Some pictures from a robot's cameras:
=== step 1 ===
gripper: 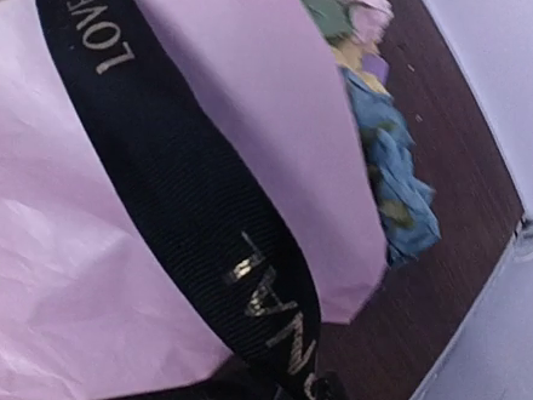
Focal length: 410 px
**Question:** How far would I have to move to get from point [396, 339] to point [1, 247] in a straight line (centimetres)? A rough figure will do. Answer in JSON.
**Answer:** {"value_cm": 33}

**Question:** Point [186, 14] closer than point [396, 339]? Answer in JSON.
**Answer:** {"value": true}

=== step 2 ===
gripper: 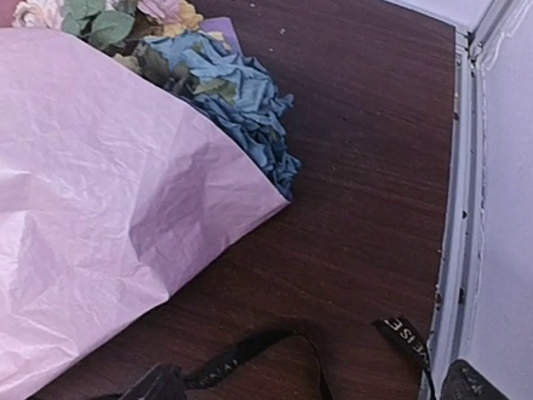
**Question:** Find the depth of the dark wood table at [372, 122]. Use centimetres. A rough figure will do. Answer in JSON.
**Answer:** {"value_cm": 41}

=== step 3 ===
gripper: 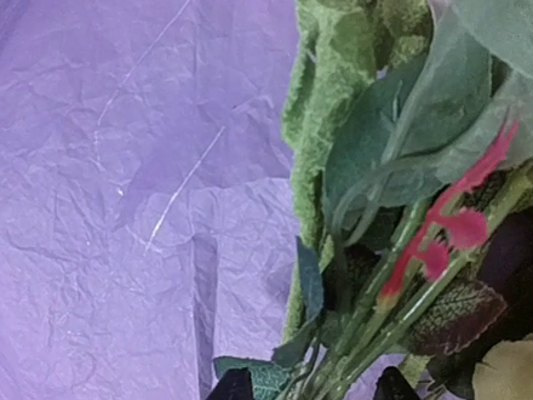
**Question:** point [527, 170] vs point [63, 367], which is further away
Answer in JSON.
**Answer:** {"value": "point [63, 367]"}

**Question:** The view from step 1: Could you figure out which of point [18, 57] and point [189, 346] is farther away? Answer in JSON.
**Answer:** {"value": "point [189, 346]"}

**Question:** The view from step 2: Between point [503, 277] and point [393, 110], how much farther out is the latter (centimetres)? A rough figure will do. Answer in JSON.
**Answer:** {"value_cm": 8}

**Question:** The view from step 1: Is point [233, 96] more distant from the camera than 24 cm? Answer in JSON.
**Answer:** {"value": false}

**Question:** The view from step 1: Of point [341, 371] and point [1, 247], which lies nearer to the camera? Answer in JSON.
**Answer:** {"value": "point [1, 247]"}

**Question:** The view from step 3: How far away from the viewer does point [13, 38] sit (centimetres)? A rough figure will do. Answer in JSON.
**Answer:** {"value_cm": 17}

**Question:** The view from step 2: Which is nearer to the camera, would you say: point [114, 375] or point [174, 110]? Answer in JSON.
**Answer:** {"value": "point [174, 110]"}

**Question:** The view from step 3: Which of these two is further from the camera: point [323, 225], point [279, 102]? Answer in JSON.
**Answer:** {"value": "point [279, 102]"}

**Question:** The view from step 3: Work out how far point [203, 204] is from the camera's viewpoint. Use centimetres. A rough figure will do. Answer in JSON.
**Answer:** {"value_cm": 15}

